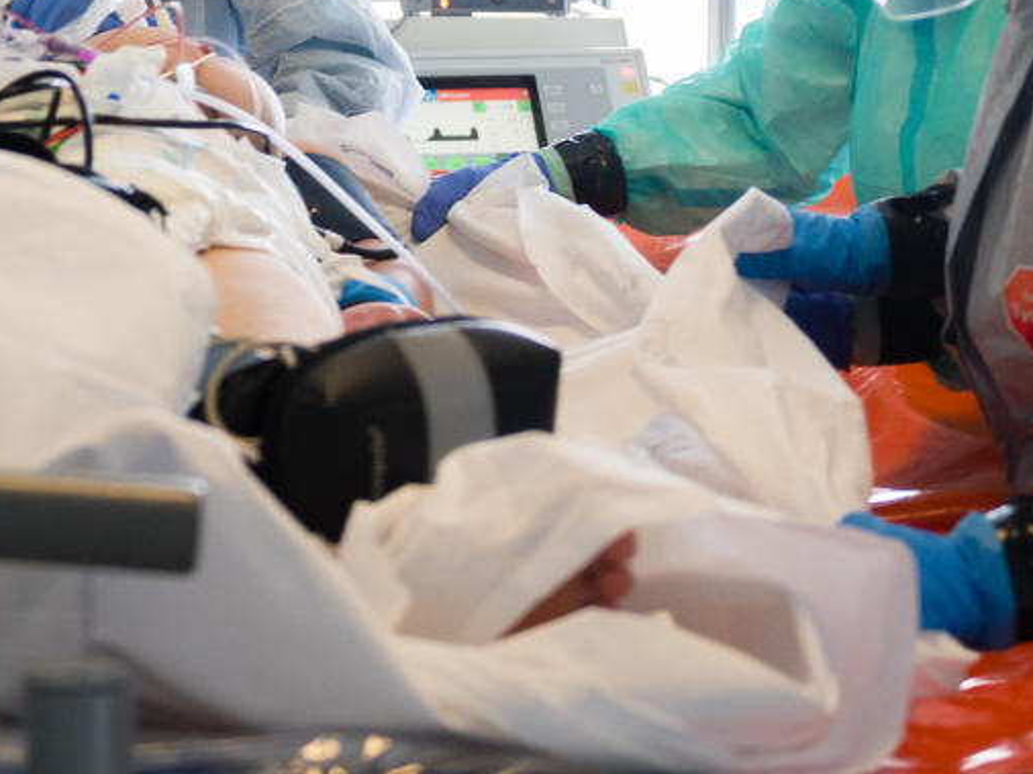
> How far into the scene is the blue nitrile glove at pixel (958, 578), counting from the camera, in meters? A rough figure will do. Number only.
1.68
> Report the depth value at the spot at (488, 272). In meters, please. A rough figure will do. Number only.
2.30
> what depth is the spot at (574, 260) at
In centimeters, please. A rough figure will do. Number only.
219
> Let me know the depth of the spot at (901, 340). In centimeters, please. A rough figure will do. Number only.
222
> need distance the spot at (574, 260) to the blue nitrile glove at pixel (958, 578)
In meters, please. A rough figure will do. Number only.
0.55
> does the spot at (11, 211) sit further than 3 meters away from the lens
no
